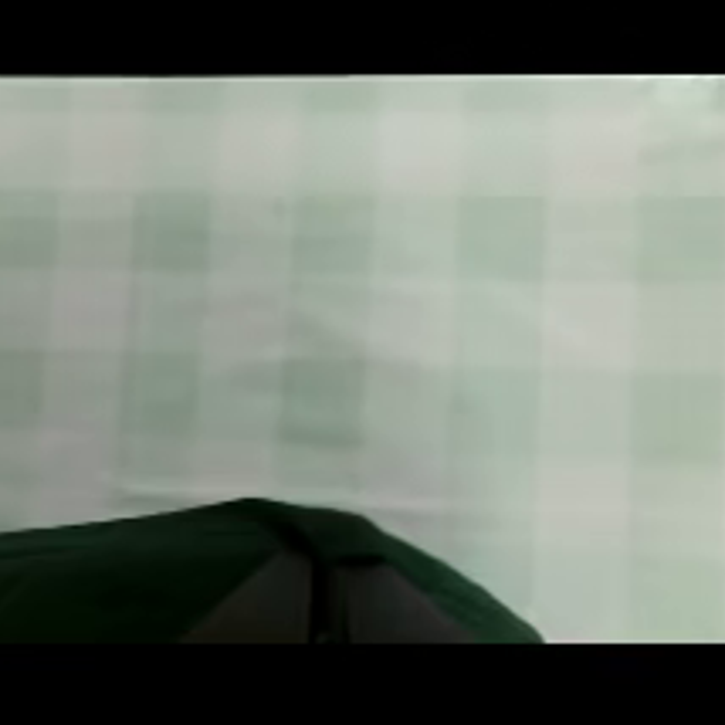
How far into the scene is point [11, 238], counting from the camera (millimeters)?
~371 mm
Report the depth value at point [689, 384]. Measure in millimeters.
~341 mm
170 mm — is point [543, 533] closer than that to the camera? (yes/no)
no
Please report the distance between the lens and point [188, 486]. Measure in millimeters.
~354 mm
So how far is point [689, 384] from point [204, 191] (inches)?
~9.2 in
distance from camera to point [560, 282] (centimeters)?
~35.0 cm
